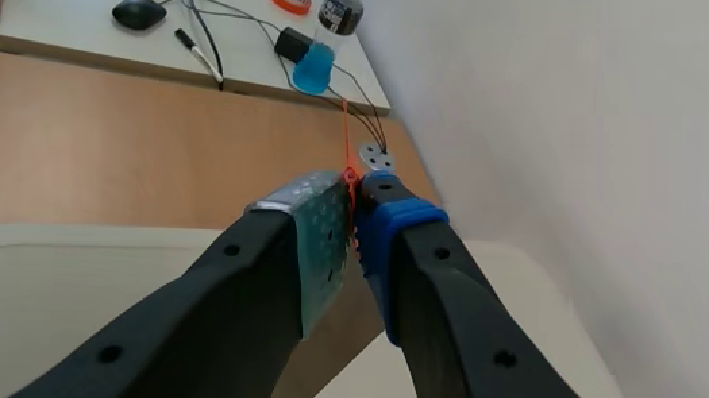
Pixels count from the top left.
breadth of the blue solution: 61 mm.
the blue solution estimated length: 96 mm.
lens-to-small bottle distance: 885 mm.
